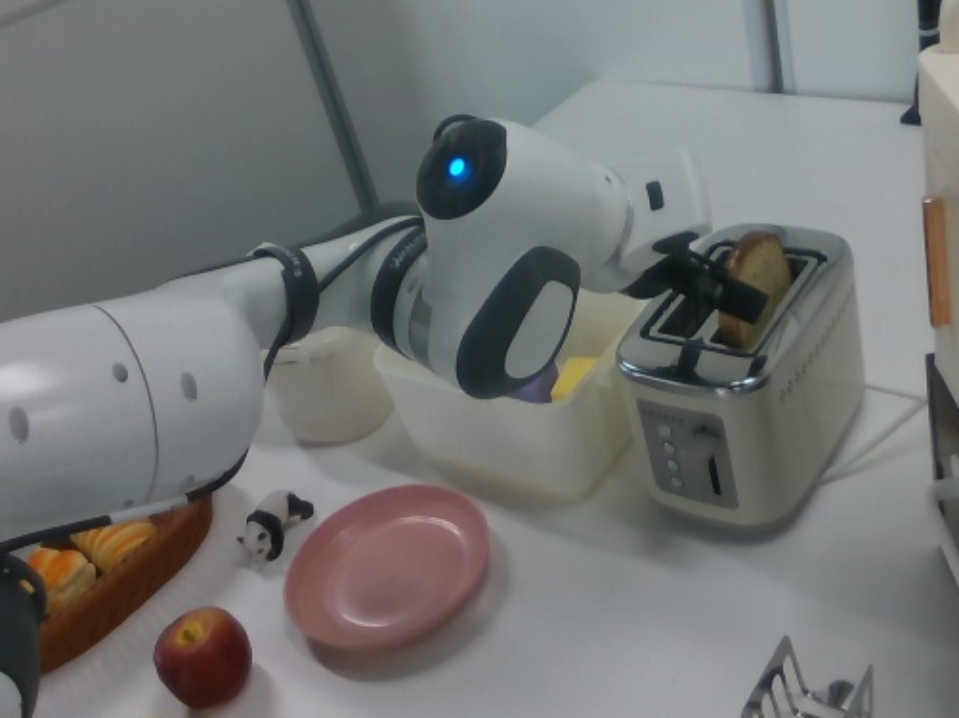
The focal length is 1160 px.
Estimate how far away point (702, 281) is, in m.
0.894
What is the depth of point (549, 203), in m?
0.735
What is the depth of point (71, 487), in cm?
55.6
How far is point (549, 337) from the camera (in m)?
0.766
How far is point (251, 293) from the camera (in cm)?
71.5
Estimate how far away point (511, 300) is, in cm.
73.7
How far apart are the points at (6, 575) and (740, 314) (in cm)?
55.6
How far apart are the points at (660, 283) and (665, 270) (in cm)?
1.3
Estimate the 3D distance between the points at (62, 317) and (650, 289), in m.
0.435
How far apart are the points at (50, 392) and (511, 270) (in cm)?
29.1
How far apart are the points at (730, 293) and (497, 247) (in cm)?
23.4
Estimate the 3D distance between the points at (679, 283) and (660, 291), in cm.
1.7
